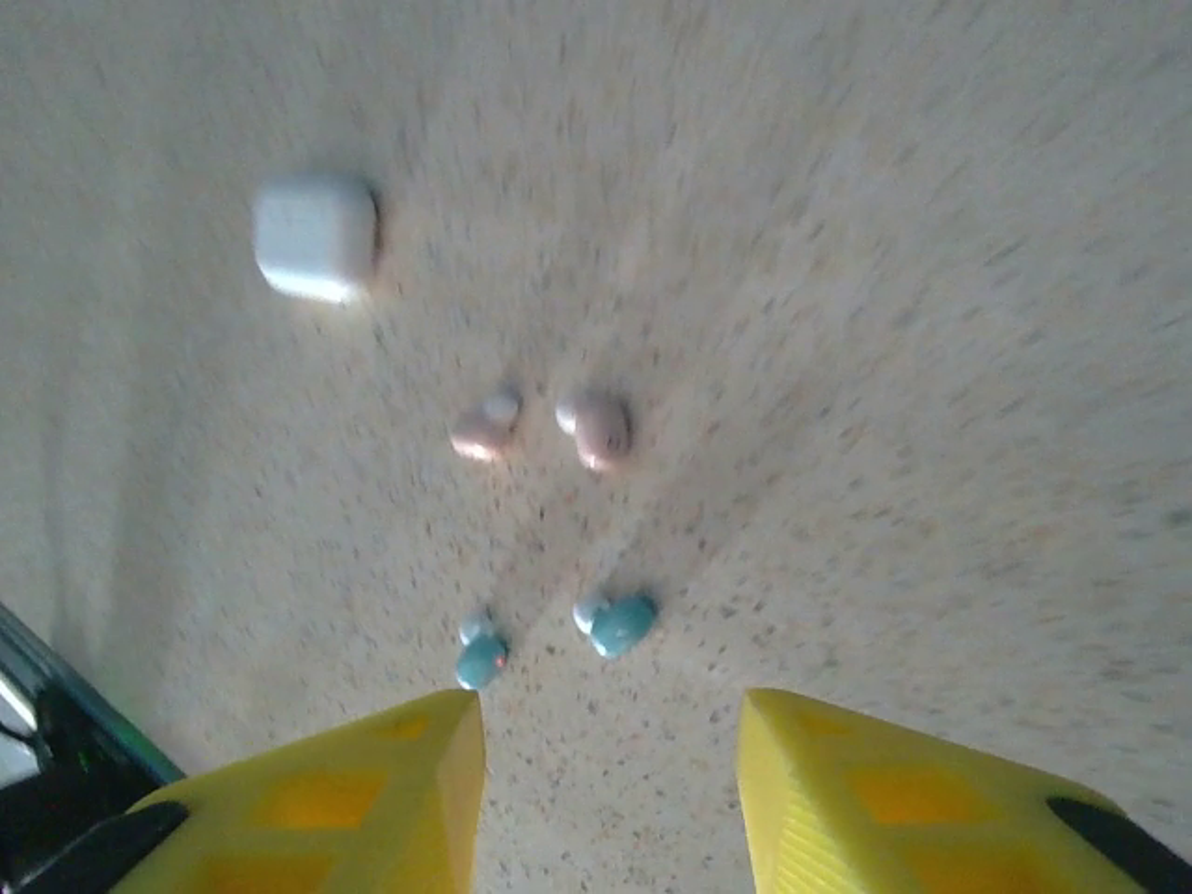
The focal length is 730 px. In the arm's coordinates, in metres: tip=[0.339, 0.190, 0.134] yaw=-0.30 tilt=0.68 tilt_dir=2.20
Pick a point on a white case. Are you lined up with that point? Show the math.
White case: pixel (317, 237)
Spot straight below the gripper: (852, 553)
Gap right in the image ≈ -0.186 m
Gap up in the image ≈ 0.103 m
Image right, in the arm's axes = (cos(yaw), sin(yaw)) = (cos(-0.30), sin(-0.30)) = (0.955, -0.296)
Image up, in the arm's axes = (-sin(yaw), cos(yaw)) = (0.296, 0.955)
Move = gap right · image right + gap up · image up = -0.186 · (0.955, -0.296) + 0.103 · (0.296, 0.955) = (-0.147, 0.153) m
New position = tip + move = (0.339, 0.190) + (-0.147, 0.153) = (0.192, 0.343) m
Distance to move = √((-0.147)² + 0.153²) = 0.212 m
Lined up (within 0.02 m)? 0.212 ≥ 0.02, so no
